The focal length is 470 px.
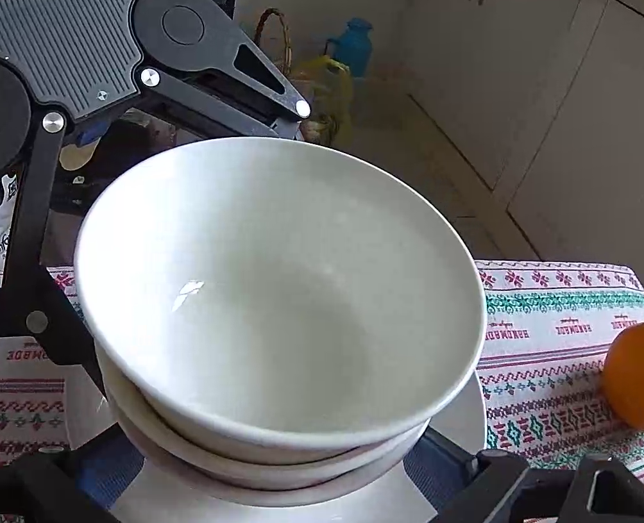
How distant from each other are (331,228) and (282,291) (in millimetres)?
27

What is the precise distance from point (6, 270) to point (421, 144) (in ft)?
5.412

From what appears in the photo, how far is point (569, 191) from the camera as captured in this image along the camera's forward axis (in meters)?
1.070

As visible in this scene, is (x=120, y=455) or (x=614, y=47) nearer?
(x=120, y=455)

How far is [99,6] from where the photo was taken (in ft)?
0.460

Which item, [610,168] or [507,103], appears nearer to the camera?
[610,168]

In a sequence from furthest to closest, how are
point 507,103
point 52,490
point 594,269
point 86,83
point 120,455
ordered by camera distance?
1. point 507,103
2. point 594,269
3. point 86,83
4. point 120,455
5. point 52,490

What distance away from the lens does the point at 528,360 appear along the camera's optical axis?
11.63 inches

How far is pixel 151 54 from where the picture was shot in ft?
0.510

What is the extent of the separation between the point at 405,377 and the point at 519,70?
51.15 inches

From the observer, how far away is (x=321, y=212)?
0.158 m

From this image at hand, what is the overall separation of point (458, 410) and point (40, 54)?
0.221m

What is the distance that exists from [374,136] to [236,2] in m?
0.669

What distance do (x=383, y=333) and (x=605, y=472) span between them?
0.261 ft

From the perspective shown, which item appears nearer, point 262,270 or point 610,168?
point 262,270

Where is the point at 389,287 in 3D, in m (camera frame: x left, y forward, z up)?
(-0.021, 0.149, -0.008)

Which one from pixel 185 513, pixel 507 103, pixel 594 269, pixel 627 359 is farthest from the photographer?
pixel 507 103

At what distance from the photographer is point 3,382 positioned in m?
0.202

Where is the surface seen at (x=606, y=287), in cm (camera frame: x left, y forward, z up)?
(-25.6, 37.4, -1.6)

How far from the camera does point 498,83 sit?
126.3 cm

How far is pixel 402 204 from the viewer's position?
15.0 cm

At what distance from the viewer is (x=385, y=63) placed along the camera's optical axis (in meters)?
1.740

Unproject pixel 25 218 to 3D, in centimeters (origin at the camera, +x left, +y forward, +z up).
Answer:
(8.9, 12.5, 1.5)
